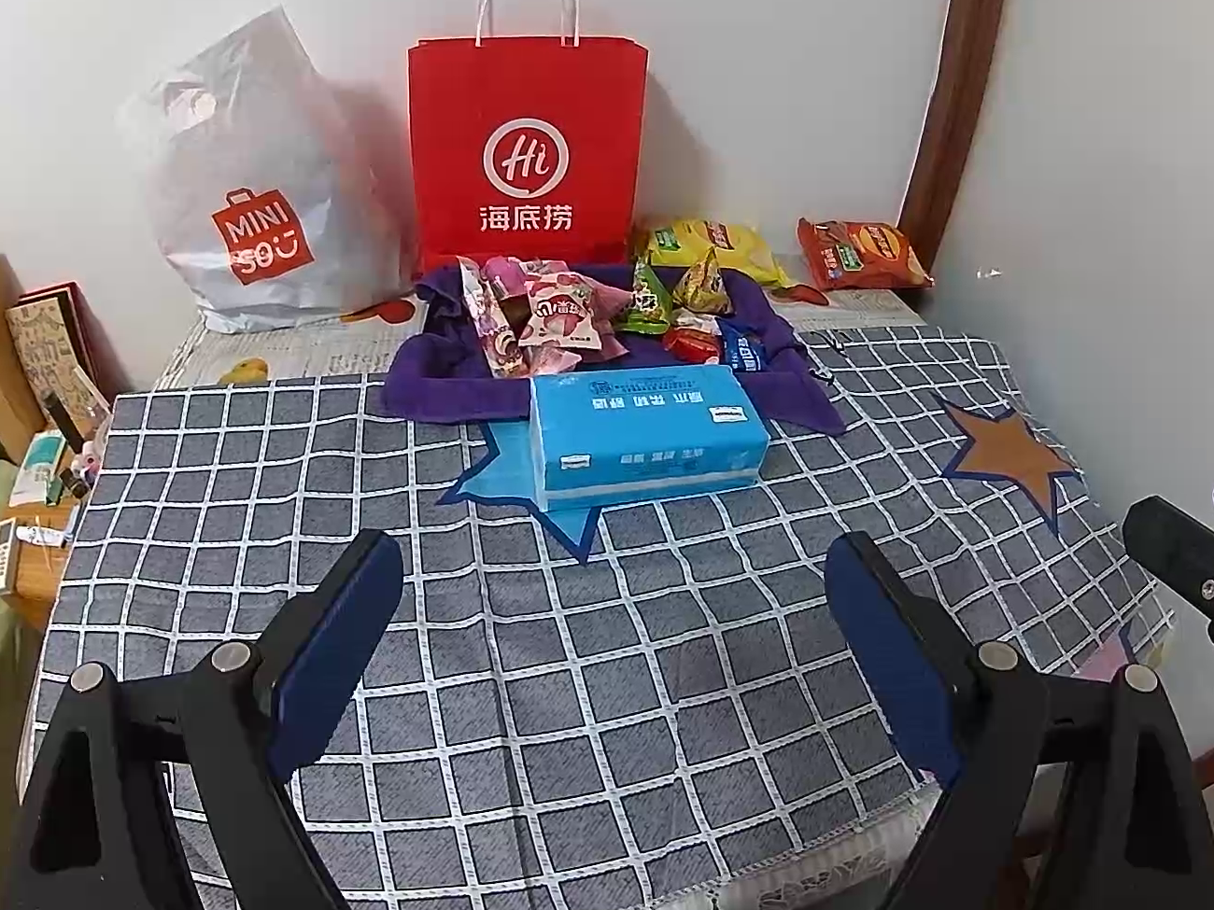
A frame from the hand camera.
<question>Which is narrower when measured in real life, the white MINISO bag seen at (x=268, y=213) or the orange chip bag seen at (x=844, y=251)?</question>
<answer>orange chip bag</answer>
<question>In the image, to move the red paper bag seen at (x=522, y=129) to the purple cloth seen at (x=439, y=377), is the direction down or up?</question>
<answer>down</answer>
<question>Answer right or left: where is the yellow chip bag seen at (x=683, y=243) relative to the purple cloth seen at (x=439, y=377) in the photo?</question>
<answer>right</answer>
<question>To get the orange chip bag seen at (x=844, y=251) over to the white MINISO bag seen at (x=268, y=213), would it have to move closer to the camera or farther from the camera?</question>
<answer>closer</answer>
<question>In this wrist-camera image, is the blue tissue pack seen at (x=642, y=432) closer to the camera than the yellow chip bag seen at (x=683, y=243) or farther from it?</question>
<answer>closer</answer>
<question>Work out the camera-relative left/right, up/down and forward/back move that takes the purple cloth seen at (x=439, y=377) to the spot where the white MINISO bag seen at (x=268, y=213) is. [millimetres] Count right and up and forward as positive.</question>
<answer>-181, +156, -10</answer>
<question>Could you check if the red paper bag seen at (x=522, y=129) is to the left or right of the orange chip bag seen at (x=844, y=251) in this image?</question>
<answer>left</answer>
